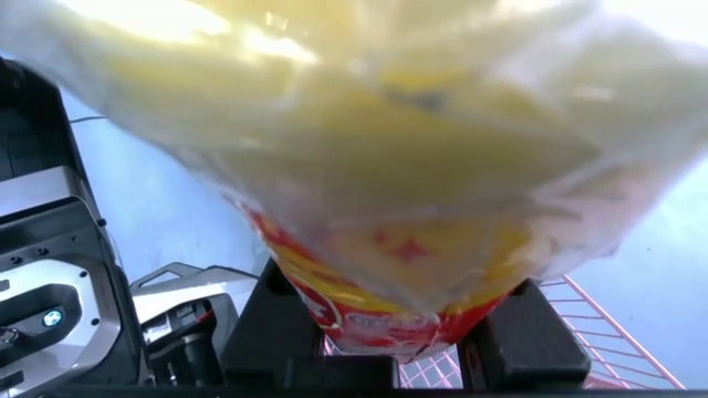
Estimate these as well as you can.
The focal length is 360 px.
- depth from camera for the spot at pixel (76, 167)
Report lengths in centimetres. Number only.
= 47.1
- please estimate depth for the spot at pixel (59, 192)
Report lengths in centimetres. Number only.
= 45.2
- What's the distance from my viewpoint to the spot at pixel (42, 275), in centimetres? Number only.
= 41.7
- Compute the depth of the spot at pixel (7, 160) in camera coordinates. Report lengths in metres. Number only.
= 0.455
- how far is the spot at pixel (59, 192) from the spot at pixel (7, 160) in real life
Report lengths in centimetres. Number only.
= 8.1
